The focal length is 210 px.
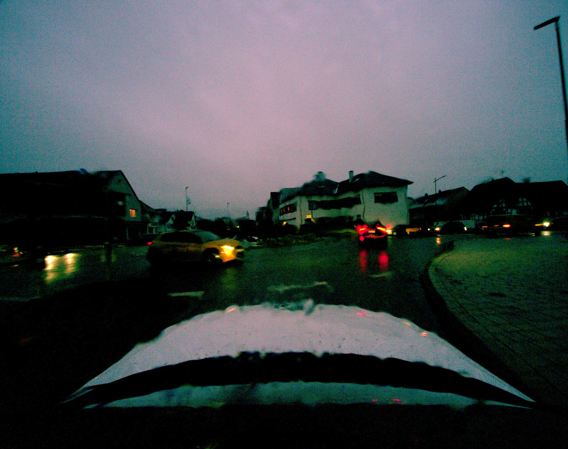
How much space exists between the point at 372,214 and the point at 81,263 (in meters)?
32.6

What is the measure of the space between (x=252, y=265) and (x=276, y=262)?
960 millimetres

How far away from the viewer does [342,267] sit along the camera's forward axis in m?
7.07

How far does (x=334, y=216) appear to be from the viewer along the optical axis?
1591 inches

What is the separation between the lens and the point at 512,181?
118 feet

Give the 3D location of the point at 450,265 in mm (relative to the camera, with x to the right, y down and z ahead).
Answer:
(4688, 1210, 6128)

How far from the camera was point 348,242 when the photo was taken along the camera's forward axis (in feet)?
51.4

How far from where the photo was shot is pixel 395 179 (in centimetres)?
3355

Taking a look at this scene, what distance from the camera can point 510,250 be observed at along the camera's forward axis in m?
7.89

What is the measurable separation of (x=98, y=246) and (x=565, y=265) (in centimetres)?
1037

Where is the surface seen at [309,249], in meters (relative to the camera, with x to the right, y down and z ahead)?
(1.20, 1.48, 11.95)

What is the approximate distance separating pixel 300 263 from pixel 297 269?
98 cm

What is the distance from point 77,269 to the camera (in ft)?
28.5

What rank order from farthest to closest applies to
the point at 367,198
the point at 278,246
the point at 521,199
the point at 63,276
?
the point at 521,199, the point at 367,198, the point at 278,246, the point at 63,276

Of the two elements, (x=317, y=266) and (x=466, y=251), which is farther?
(x=466, y=251)

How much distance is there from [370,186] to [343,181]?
1134 centimetres

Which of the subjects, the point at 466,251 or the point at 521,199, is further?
the point at 521,199

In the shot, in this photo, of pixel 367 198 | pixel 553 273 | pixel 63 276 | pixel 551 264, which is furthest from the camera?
pixel 367 198

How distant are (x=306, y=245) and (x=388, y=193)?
25.0 m

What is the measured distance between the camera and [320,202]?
130ft

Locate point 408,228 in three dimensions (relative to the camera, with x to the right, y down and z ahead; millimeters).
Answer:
(12591, 554, 22195)

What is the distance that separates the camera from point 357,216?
34.9 m
